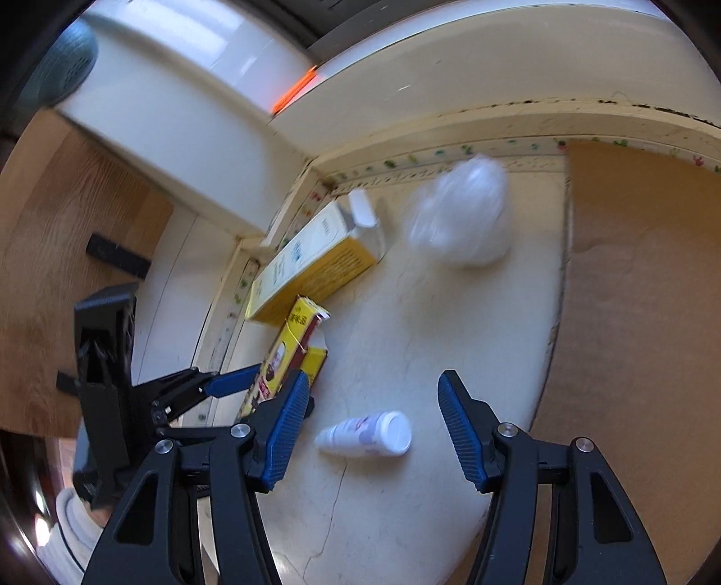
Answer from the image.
depth to the spot at (x=360, y=415): 0.165 m.
the spot at (x=462, y=352) depth from viewpoint: 0.141 m.
more remote of the spot at (x=533, y=426) and the spot at (x=210, y=400): The spot at (x=210, y=400).
more distant of the spot at (x=507, y=263) / the spot at (x=302, y=216): The spot at (x=302, y=216).
Euclidean the spot at (x=360, y=415)–the spot at (x=536, y=151): 0.212 m.
